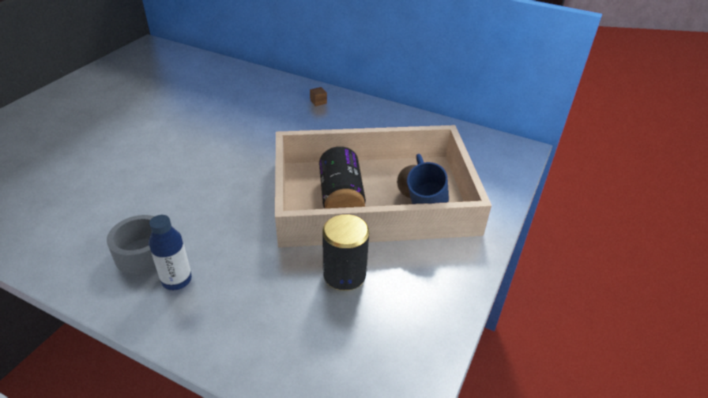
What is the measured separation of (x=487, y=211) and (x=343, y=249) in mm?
293

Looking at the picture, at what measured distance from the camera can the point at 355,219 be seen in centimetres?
84.5

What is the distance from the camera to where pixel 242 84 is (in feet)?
4.559

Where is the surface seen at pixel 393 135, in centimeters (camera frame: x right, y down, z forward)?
(8.2, -13.4, 111.1)

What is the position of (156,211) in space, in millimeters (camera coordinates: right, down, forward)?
(-378, 23, 1008)

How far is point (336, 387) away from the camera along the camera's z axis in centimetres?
74.3

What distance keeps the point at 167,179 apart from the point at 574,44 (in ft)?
2.874

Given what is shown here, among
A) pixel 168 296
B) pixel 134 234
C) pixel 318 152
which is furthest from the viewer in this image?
pixel 318 152

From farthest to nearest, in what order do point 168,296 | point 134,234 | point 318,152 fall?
point 318,152, point 134,234, point 168,296

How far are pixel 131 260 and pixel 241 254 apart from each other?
17.8 centimetres

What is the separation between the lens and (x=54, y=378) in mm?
1528

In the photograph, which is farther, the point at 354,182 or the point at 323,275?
the point at 354,182

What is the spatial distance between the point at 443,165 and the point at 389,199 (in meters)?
0.168

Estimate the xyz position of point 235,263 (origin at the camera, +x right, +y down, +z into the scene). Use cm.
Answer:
(-20.6, 11.2, 91.3)

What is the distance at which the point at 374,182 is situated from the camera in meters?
1.087

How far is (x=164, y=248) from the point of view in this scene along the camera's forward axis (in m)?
0.804

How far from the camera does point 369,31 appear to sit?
4.159 feet

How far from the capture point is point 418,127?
111.7 cm

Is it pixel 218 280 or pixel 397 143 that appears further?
pixel 397 143

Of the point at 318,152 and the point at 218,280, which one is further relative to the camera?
the point at 318,152

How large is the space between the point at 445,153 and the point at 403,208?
0.287m

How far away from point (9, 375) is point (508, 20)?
165.0 cm

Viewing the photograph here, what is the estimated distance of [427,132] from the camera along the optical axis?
3.658 feet
